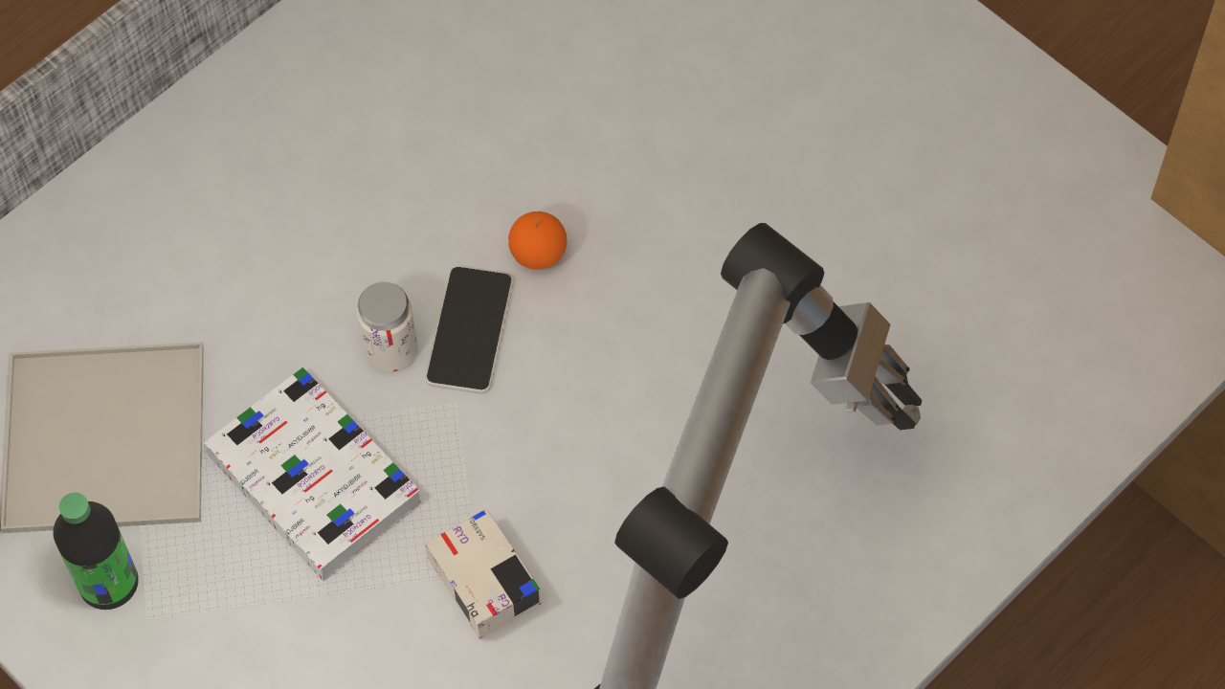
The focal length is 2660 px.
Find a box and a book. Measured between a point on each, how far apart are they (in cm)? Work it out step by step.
Box: pixel (483, 573), depth ≈ 287.4 cm
Book: pixel (313, 473), depth ≈ 294.4 cm
Difference across the image ≈ 21.9 cm
Depth difference = 294.4 - 287.4 = 7.0 cm
Straight-line distance = √(difference across the image² + depth difference²) = √(21.9² + 7.0²) = 23.0 cm
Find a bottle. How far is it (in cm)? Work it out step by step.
Position in the image: (95, 552)
Edges: (65, 563), (122, 537)
Apparent size = √((122 - 65)² + (563 - 537)²) = 63 px
Actual size ≈ 6.4 cm
Depth = focal length × actual size / apparent size = 2660 × 6.4 / 63 = 270.2 cm
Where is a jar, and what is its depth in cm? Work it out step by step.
Position in the image: (387, 326)
Edges: (361, 331), (413, 321)
Apparent size = √((413 - 361)² + (331 - 321)²) = 53 px
Actual size ≈ 5.8 cm
Depth = focal length × actual size / apparent size = 2660 × 5.8 / 53 = 291.1 cm
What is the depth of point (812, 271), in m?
2.598
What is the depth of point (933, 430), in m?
2.999
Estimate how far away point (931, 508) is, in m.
2.953
